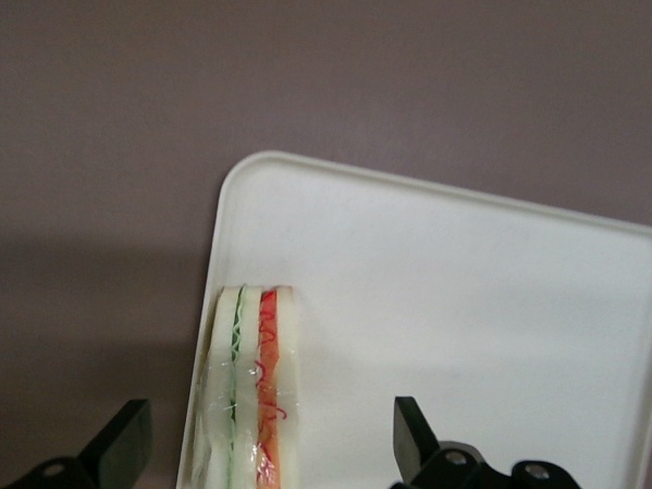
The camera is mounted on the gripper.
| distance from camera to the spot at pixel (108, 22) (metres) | 0.258 |
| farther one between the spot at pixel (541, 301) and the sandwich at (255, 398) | spot at pixel (541, 301) |
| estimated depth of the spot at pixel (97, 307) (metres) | 0.267 |
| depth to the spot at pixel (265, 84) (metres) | 0.277 |
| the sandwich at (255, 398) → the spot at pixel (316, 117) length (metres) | 0.181 |
